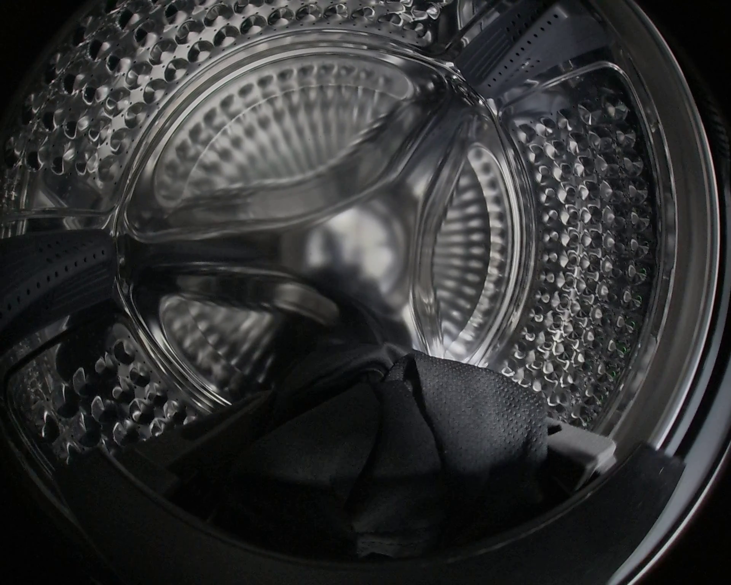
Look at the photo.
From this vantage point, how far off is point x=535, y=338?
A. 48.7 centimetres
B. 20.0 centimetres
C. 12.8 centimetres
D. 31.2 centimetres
B. 20.0 centimetres
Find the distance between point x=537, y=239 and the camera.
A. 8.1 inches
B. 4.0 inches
A. 8.1 inches
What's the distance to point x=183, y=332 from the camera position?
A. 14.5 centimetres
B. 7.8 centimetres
A. 14.5 centimetres
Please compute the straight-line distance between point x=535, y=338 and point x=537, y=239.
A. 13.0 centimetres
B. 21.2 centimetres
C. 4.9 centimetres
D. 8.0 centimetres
A. 13.0 centimetres
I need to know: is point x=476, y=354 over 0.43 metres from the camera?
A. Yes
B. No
B. No
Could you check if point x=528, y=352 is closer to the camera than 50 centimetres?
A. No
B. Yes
B. Yes
